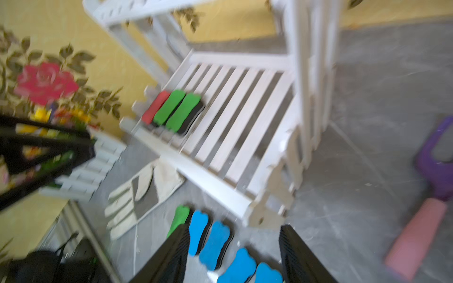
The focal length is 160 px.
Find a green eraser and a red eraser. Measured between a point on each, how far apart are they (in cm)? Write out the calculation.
Green eraser: at (177, 96), depth ≈ 29.1 cm
Red eraser: at (162, 96), depth ≈ 31.0 cm
Offset across the image ≈ 3.5 cm
Depth offset = 31.0 - 29.1 = 1.9 cm
Total distance = sqrt(offset across the image^2 + depth offset^2) = sqrt(3.5^2 + 1.9^2) = 4.0 cm
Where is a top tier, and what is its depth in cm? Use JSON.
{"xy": [112, 12], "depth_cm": 19.9}
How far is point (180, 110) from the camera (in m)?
0.269
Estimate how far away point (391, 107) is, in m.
0.280
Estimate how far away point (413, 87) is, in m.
0.279
